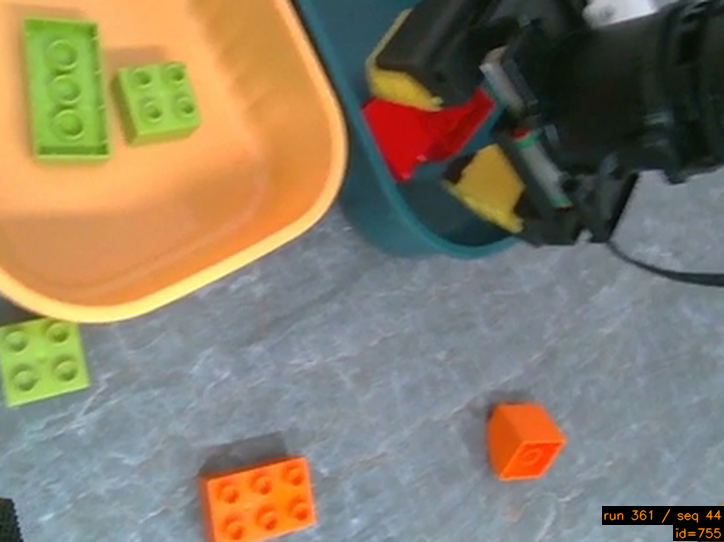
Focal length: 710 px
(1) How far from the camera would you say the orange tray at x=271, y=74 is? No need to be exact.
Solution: 13in
